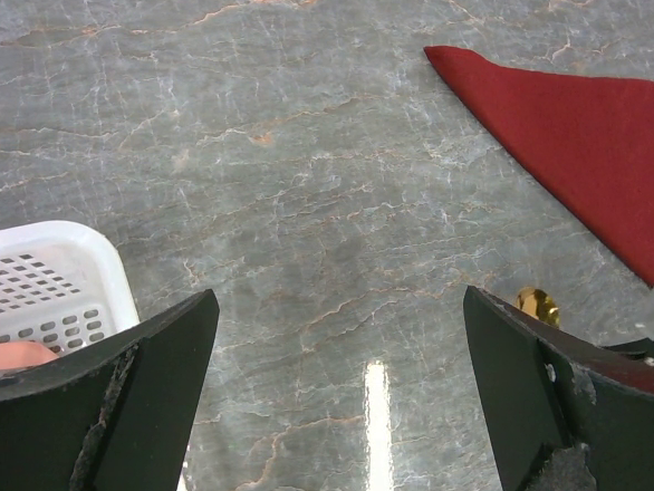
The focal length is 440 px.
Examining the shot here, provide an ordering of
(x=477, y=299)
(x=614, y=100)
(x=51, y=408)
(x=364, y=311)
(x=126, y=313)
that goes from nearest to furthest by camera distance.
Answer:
1. (x=51, y=408)
2. (x=477, y=299)
3. (x=126, y=313)
4. (x=364, y=311)
5. (x=614, y=100)

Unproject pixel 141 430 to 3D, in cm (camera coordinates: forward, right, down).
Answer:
(9.6, -4.0, 4.0)

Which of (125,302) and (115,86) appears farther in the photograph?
(115,86)

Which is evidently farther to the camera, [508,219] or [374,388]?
[508,219]

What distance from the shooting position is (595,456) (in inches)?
2.76

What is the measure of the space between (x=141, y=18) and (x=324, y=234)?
0.870 ft

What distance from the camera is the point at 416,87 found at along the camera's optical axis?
457 millimetres

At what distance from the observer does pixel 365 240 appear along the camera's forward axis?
0.416 m

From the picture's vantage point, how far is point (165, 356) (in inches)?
4.30

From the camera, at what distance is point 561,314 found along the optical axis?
44.3cm

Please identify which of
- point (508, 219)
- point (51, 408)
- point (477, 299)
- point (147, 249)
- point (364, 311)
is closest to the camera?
point (51, 408)

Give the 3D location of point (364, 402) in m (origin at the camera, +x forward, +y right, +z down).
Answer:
(0.388, 0.034, 0.140)

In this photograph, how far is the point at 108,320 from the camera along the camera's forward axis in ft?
1.194

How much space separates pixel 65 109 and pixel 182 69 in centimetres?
10.6

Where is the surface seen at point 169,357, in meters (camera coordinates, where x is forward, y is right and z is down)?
(0.111, -0.039, 0.028)

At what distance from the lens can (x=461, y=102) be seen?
1.525 ft

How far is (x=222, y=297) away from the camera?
0.381 meters

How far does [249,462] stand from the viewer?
1.185 ft

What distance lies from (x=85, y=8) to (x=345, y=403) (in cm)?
42.7

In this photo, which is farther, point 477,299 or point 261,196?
point 261,196

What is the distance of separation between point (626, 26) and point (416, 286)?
449mm

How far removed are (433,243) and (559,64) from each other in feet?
0.925

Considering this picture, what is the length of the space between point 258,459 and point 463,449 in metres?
0.187
